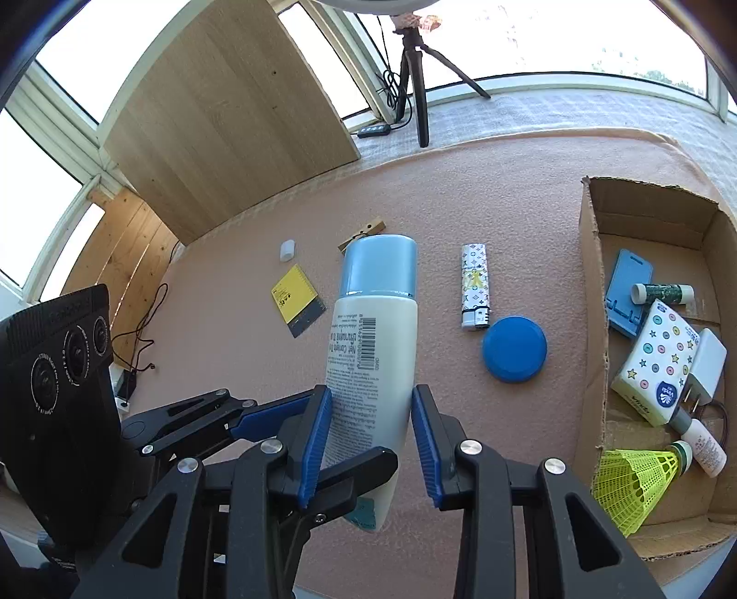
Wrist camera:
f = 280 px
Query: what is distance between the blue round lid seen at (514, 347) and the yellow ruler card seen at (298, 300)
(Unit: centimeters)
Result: 23.8 cm
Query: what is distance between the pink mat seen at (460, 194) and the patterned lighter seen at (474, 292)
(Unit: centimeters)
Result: 13.7 cm
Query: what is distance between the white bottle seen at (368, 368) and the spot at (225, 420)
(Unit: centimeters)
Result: 8.3 cm
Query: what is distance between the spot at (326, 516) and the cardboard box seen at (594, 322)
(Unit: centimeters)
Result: 18.8 cm
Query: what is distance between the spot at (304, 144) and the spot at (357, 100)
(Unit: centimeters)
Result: 17.3 cm
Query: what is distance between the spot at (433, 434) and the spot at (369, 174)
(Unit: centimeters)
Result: 38.8 cm
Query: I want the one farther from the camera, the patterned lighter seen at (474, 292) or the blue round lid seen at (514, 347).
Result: The patterned lighter
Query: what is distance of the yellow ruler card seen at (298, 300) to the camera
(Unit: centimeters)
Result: 32.6 cm
